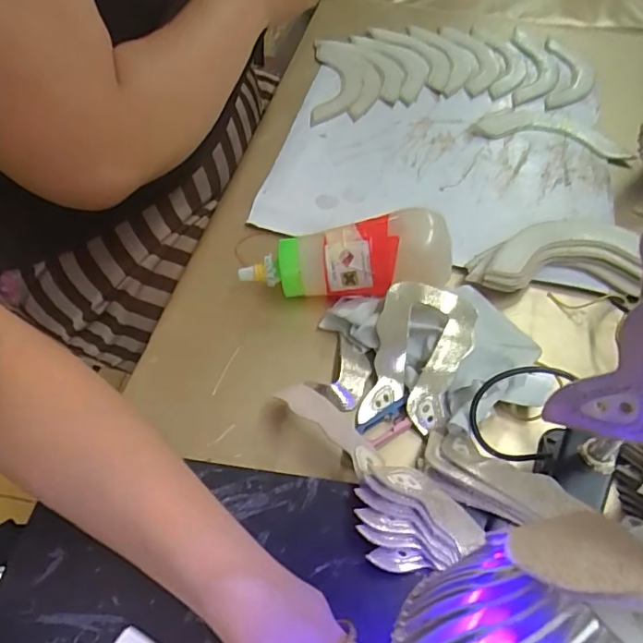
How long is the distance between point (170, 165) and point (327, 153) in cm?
16.4

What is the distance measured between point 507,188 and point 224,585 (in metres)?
0.428

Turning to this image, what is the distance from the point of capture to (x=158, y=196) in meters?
0.520

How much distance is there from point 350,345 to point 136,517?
0.203 m

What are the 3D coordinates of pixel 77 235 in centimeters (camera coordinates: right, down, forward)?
(-23.0, -8.1, 49.7)

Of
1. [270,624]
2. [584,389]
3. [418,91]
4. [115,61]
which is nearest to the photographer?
[584,389]

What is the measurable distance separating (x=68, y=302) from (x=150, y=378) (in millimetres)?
203

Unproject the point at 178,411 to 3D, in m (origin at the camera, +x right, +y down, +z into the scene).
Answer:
(-0.097, 0.061, 0.358)

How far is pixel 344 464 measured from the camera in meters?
0.341

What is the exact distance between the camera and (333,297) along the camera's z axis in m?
0.405

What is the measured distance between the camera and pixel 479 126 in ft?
1.827

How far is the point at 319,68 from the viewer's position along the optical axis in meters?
0.613

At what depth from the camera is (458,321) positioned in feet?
1.213

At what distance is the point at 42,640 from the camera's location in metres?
0.258

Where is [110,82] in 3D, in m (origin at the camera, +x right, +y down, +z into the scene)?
(-0.141, -0.159, 0.351)

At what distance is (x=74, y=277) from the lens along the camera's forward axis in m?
0.507

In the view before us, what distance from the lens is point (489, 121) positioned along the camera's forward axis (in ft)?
1.848

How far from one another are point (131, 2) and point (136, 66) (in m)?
0.234

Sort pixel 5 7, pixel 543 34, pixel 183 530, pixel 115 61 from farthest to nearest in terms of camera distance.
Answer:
1. pixel 543 34
2. pixel 115 61
3. pixel 5 7
4. pixel 183 530

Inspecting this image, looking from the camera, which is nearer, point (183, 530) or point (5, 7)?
point (183, 530)

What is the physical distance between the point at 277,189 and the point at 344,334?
0.170 metres

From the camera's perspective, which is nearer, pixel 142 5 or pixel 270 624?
pixel 270 624

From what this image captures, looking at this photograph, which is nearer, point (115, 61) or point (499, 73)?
point (115, 61)
